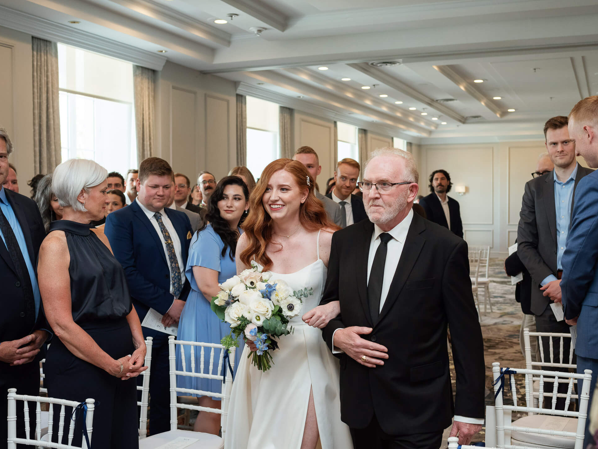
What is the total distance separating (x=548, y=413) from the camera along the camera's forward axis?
2.46 m

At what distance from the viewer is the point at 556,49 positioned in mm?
7730

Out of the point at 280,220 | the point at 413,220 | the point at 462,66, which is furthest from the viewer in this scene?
the point at 462,66

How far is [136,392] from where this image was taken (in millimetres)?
2801

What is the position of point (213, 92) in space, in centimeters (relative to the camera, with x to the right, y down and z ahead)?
(-137, -211, 986)

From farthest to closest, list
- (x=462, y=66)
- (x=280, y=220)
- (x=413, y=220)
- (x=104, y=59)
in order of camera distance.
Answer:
(x=462, y=66) → (x=104, y=59) → (x=280, y=220) → (x=413, y=220)

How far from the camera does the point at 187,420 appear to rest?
4693 millimetres

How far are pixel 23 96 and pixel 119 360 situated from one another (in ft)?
16.9

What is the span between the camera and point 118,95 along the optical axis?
8.35 metres

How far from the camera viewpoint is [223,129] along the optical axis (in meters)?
10.2

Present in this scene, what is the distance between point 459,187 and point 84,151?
14578mm

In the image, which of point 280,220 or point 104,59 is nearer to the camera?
point 280,220

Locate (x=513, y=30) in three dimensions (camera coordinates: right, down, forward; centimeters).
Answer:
(259, -234, 729)

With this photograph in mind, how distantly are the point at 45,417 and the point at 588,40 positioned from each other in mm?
7048

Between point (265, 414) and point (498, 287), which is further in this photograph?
point (498, 287)

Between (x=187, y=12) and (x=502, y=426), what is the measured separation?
21.1ft

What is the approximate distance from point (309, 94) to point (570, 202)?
28.2 feet

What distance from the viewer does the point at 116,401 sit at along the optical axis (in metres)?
2.66

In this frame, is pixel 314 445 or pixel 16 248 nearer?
pixel 314 445

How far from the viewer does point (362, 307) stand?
2.24 meters

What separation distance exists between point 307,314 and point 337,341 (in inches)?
7.2

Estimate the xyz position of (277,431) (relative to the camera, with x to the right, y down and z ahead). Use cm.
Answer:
(-9, 83, 244)

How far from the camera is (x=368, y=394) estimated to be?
2218 millimetres
